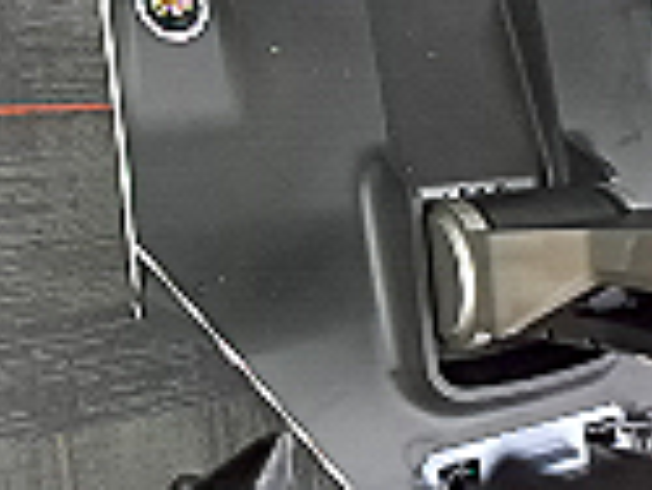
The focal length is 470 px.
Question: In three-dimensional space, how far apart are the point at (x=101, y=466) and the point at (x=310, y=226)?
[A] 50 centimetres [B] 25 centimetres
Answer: A

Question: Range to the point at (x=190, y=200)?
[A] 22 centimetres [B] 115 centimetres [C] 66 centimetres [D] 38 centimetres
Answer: D

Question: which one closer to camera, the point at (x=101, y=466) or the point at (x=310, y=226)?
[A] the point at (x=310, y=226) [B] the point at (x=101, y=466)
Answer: A

